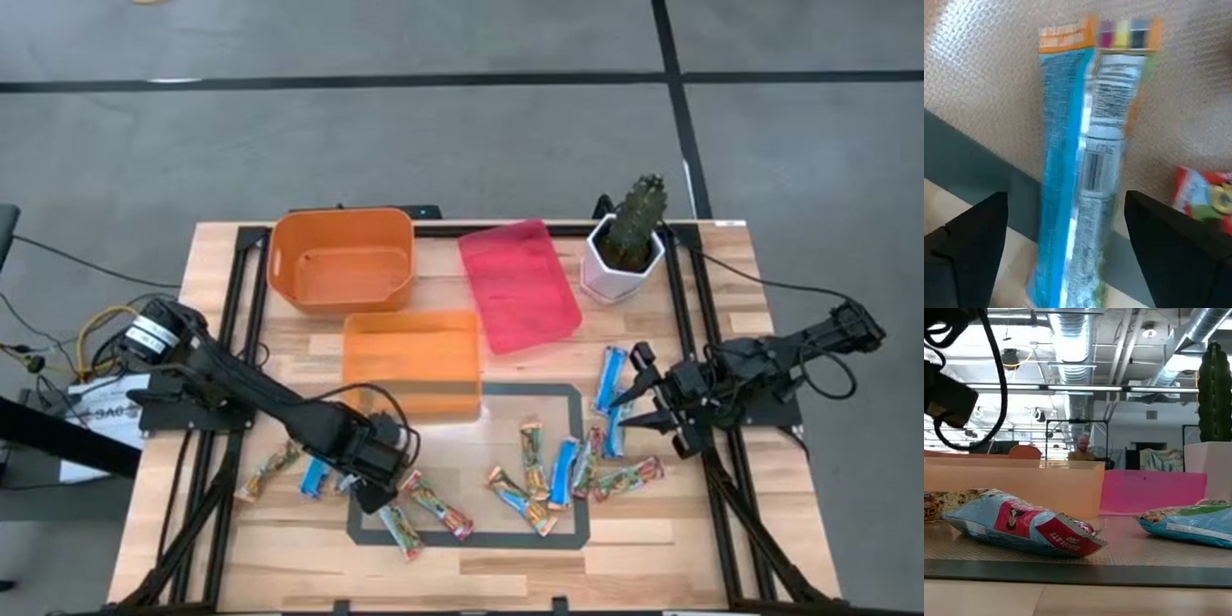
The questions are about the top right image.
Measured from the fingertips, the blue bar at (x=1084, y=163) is 2cm away.
